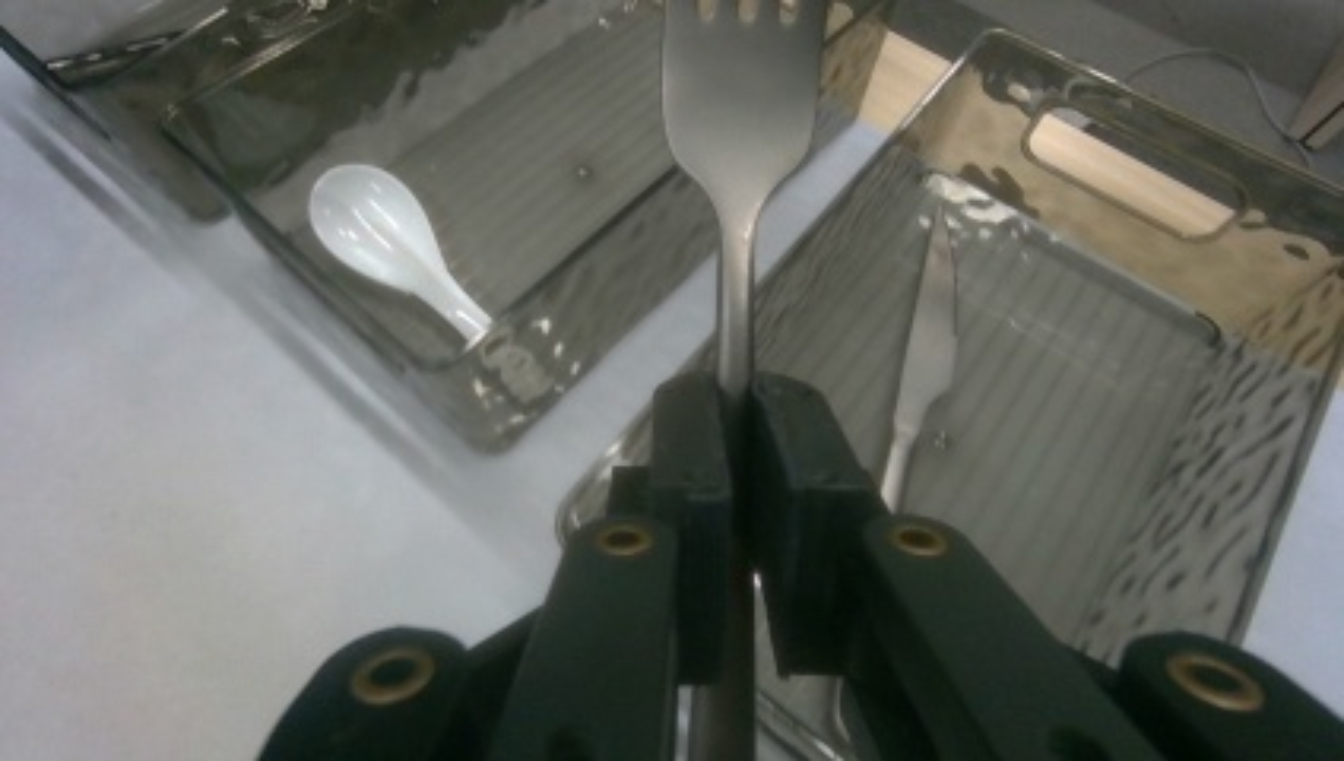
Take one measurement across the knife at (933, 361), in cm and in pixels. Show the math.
Real size ~ 2.1 cm
Edge pixels: (904, 356), (953, 366)
Apparent size = sqrt((953 - 904)**2 + (366 - 356)**2) = 50 px
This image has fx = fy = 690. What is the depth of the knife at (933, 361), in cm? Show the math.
Distance = focal length * real size / apparent size = 690 * 2.1 / 50 = 29.0 cm
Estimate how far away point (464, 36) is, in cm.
31.8
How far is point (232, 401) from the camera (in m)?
0.274
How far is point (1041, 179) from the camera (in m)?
0.306
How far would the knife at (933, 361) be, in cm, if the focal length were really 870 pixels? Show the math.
Distance = focal length * real size / apparent size = 870 * 2.1 / 50 = 36.5 cm
